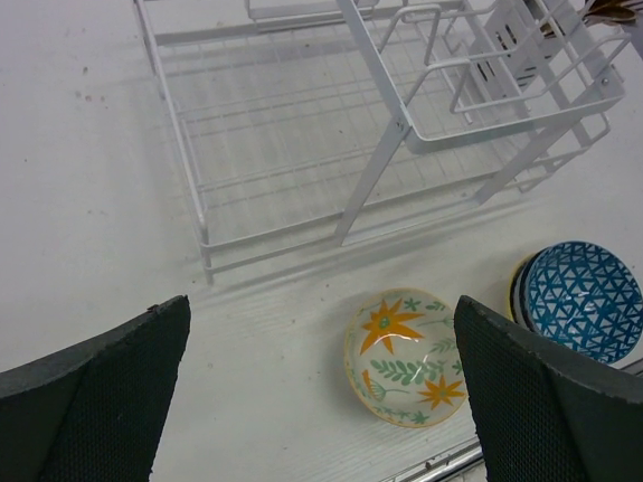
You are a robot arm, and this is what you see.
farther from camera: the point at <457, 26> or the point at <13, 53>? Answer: the point at <457, 26>
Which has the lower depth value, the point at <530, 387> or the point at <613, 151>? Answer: the point at <530, 387>
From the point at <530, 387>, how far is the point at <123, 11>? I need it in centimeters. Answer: 59.6 cm
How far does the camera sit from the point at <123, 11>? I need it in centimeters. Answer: 52.4 cm
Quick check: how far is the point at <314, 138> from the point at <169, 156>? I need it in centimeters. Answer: 15.9 cm
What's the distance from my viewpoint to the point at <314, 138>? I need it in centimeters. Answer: 50.5 cm
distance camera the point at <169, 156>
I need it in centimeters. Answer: 46.6 cm
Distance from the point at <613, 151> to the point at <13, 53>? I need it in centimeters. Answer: 74.2 cm
